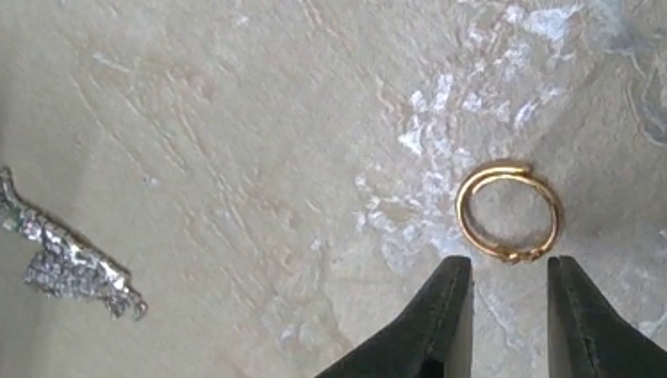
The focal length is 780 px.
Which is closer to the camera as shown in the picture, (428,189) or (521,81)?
(521,81)

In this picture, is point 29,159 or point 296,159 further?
point 29,159

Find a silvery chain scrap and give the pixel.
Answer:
(65,254)

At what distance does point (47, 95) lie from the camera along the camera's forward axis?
0.199m

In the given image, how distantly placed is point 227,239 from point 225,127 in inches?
1.22

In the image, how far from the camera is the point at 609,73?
13.1 cm

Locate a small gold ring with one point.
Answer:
[509, 211]

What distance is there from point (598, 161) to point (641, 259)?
23mm

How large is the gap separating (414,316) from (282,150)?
7.2cm

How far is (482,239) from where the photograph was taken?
161 millimetres

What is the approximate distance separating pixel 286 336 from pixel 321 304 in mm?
17

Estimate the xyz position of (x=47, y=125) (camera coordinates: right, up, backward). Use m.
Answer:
(-0.066, 0.015, -0.204)

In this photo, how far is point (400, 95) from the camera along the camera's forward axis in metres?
0.154

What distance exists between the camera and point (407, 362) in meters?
0.092

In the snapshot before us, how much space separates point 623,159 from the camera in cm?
13.8

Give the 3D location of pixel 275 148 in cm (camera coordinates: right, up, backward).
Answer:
(-1.1, 0.9, -17.5)

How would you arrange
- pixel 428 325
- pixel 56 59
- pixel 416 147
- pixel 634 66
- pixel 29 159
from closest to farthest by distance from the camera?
1. pixel 428 325
2. pixel 634 66
3. pixel 416 147
4. pixel 56 59
5. pixel 29 159

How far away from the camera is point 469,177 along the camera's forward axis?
0.155m

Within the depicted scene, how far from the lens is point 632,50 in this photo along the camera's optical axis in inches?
5.01
